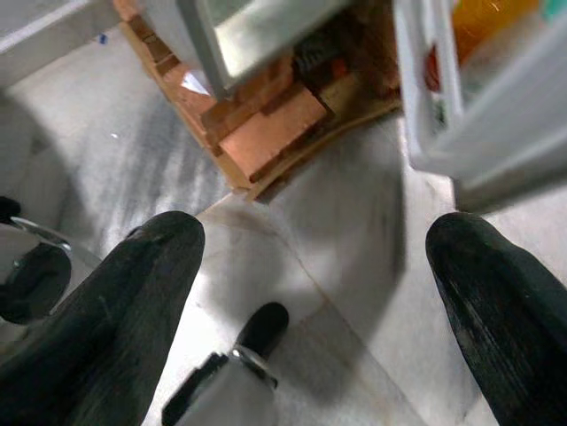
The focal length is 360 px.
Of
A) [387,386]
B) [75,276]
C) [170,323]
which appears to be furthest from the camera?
[387,386]

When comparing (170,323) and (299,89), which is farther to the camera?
(299,89)

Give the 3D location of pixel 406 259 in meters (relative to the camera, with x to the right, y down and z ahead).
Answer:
(0.233, 0.094, 0.677)

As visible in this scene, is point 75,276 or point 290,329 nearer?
point 75,276

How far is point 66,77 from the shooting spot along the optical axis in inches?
29.93

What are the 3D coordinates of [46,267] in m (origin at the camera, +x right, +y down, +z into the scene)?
(-0.228, 0.055, 0.345)

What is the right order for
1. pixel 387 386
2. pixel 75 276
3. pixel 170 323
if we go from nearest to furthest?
pixel 170 323, pixel 75 276, pixel 387 386

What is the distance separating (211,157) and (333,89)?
28.5 centimetres

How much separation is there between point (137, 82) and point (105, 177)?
0.687 ft

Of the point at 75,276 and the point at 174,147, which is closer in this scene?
the point at 75,276

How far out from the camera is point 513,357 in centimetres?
6.6

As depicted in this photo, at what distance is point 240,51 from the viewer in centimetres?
51.4

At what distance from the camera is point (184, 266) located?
9.0 centimetres

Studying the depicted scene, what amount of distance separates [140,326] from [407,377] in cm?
68.2

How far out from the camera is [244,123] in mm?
662

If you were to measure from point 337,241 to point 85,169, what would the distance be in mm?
524

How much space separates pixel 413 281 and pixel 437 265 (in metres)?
0.622

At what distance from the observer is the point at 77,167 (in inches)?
28.52

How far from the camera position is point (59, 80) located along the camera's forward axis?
2.493 ft

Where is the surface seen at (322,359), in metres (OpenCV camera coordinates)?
(0.070, 0.269, 0.644)

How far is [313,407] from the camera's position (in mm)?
630

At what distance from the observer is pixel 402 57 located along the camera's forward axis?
371 millimetres

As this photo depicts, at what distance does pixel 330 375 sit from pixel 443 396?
203 mm
